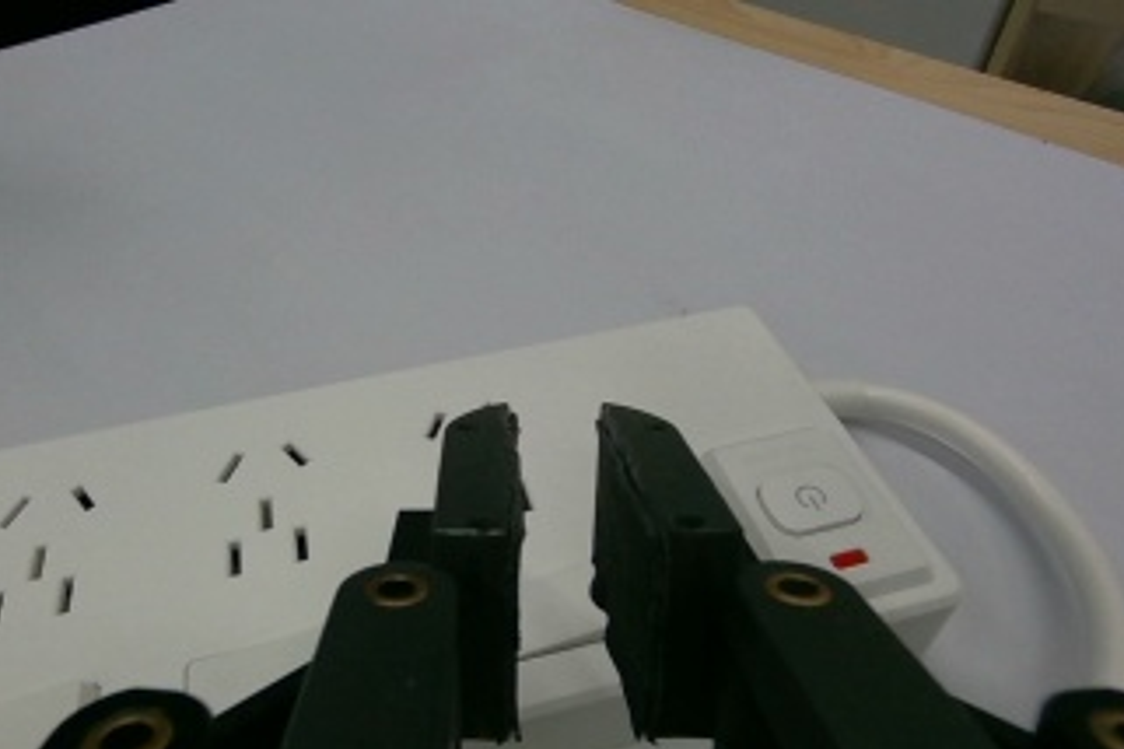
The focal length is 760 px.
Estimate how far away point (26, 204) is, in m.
0.29
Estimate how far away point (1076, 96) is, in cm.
144.3
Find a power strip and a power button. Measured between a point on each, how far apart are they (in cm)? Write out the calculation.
Power strip: at (29, 579), depth ≈ 14.2 cm
Power button: at (814, 498), depth ≈ 14.4 cm
Offset across the image ≈ 14.9 cm
Depth offset = 14.4 - 14.2 = 0.2 cm
Total distance = √(offset across the image² + depth offset²) = √(14.9² + 0.2²) = 14.9 cm
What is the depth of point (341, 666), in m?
0.06
